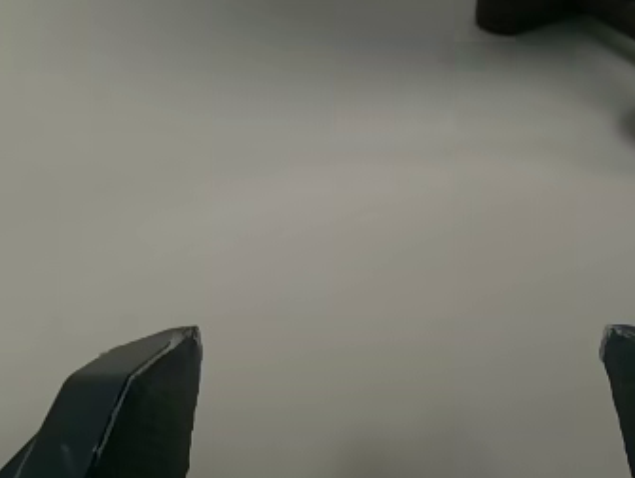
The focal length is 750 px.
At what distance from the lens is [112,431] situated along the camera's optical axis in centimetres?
6.9

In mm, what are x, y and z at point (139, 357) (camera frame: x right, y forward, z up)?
(-20, 84, -13)

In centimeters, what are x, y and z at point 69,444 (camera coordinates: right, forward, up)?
(-2.3, 6.7, -1.9)

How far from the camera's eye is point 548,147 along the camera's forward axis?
0.217 meters

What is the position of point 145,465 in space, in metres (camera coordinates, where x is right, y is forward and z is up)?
(-0.018, 0.076, -0.023)

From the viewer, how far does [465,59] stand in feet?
0.849

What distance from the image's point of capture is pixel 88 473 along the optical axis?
0.210ft

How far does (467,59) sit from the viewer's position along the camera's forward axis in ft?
0.849

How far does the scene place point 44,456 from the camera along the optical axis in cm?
6.6

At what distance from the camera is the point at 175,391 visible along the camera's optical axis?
0.090m

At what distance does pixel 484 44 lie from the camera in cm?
26.7

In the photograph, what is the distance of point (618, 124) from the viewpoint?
0.737 feet
